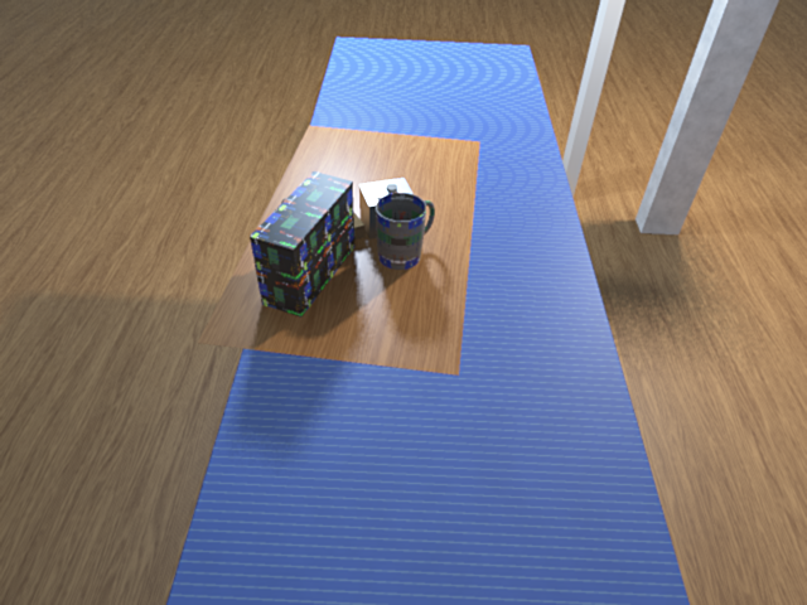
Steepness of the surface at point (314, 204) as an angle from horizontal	0°
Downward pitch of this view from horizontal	44°
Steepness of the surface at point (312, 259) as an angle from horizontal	90°
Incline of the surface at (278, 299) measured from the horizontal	90°
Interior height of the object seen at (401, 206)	10 cm
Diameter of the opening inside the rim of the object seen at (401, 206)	8 cm
